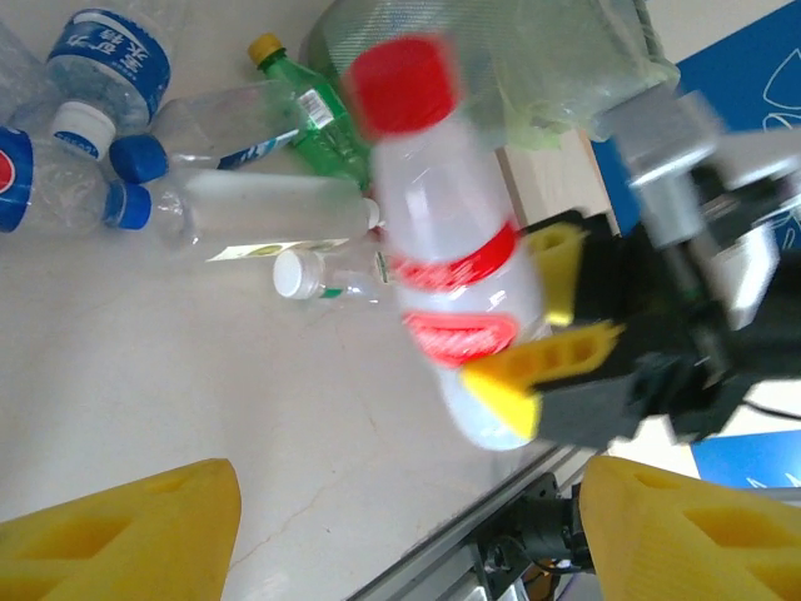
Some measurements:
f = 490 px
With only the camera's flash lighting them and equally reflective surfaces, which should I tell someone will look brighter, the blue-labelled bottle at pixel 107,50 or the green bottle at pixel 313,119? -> The blue-labelled bottle
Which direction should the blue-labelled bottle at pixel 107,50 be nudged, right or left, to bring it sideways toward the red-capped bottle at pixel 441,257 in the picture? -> Right
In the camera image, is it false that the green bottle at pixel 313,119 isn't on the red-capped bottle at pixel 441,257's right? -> No
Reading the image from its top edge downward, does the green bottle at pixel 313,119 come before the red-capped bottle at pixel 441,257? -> Yes
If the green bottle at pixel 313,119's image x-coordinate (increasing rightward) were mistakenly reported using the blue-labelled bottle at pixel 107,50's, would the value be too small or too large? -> Too small
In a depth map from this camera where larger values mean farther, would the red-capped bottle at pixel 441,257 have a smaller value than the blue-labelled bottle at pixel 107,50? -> Yes
